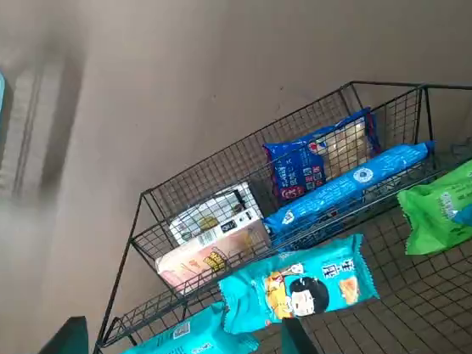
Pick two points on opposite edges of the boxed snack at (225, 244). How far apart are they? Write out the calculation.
Real size ≈ 15.2 cm
Edges: (164, 279), (262, 224)
Size in the image = sqrt((262 - 164)^2 + (279 - 224)^2) = 112 px
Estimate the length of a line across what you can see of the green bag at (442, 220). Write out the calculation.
Real size ≈ 5.2 cm
Edges: (436, 180), (447, 248)
Size in the image = sqrt((447 - 436)^2 + (248 - 180)^2) = 69 px
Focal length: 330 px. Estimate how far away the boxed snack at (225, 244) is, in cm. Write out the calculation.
Distance = focal length * real size / size in the image = 330 * 15.2 / 112 = 44.8 cm
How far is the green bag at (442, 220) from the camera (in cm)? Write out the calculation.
Distance = focal length * real size / size in the image = 330 * 5.2 / 69 = 24.9 cm
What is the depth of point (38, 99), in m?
0.619
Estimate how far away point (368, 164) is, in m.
0.425
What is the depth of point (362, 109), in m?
0.551
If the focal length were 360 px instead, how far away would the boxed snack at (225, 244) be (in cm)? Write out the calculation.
Distance = focal length * real size / size in the image = 360 * 15.2 / 112 = 48.9 cm
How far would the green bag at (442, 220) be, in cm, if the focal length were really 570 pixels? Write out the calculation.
Distance = focal length * real size / size in the image = 570 * 5.2 / 69 = 43.0 cm
